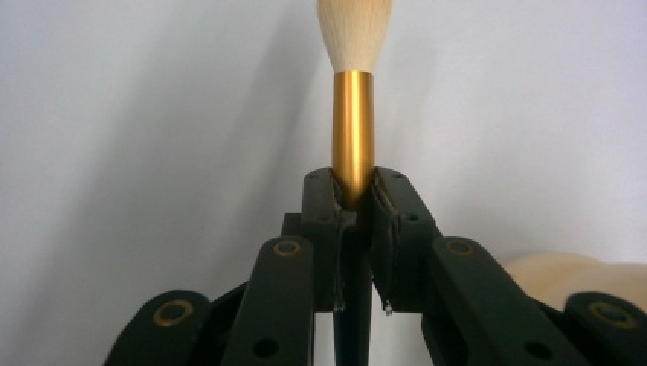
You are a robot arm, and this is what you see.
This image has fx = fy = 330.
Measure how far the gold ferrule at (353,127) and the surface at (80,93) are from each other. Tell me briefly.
roughly 0.13 meters
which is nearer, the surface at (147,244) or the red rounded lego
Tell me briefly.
This photo doesn't show any red rounded lego.
